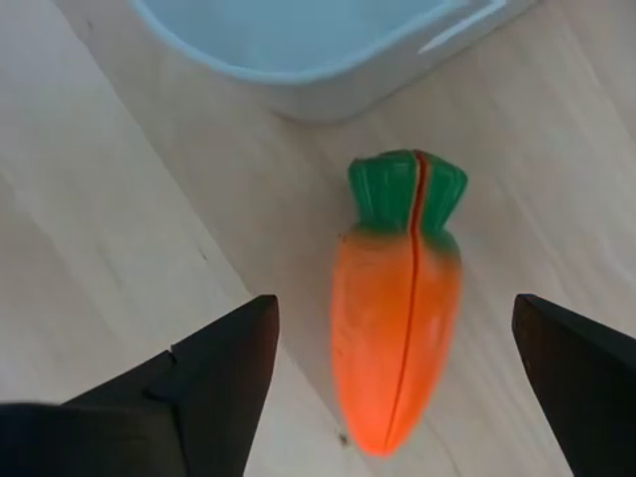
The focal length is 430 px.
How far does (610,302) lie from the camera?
0.141 metres

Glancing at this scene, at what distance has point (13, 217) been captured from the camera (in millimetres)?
154

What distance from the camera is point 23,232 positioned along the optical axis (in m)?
0.154

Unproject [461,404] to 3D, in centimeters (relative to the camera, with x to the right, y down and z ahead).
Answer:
(5.1, 5.9, 14.7)

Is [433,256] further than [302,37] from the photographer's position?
No

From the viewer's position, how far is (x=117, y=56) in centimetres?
14.8

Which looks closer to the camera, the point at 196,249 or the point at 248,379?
the point at 248,379

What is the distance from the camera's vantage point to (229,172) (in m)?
0.148

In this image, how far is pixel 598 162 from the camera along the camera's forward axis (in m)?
0.139

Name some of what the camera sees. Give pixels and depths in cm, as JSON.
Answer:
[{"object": "orange carrot", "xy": [396, 330], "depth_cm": 11.2}]

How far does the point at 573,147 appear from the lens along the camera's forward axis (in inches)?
5.47

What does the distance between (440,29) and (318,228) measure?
0.077 meters

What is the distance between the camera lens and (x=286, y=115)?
145mm

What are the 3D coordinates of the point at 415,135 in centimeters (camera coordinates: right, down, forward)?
(3.3, -3.5, 14.3)

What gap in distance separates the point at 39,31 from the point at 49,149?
3.8cm

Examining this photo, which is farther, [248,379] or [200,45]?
[200,45]

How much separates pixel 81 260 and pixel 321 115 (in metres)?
0.095

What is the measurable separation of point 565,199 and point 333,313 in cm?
9.0
